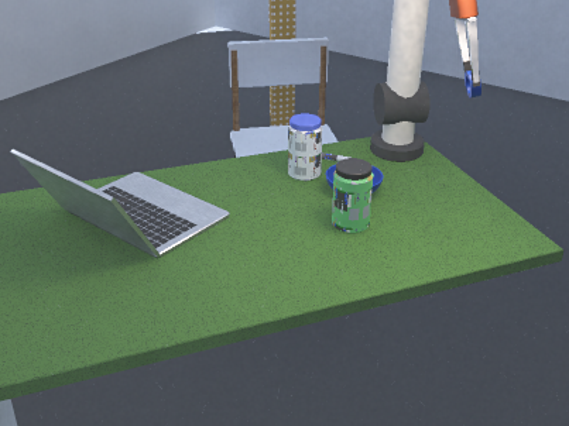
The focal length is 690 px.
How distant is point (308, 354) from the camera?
8.055 feet

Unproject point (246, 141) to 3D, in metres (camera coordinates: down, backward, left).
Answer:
(-0.300, -2.895, 0.160)

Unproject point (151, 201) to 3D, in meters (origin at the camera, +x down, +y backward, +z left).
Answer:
(-0.027, -1.510, 0.287)

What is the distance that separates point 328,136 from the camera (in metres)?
2.948

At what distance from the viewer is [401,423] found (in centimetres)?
218.4

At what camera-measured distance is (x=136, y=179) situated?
159.3 cm

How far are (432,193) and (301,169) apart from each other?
30.7cm

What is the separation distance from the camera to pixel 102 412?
7.336ft

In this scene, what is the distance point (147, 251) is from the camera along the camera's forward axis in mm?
1347

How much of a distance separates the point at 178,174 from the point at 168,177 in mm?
26

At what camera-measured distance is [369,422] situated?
7.185 ft

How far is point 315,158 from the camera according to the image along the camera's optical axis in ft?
5.210

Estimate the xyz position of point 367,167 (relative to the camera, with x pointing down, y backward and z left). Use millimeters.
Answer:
(-92, -1372, -167)

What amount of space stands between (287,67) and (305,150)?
140.5 centimetres

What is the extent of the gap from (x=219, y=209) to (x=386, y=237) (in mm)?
359

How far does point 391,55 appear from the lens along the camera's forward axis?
1.606 m
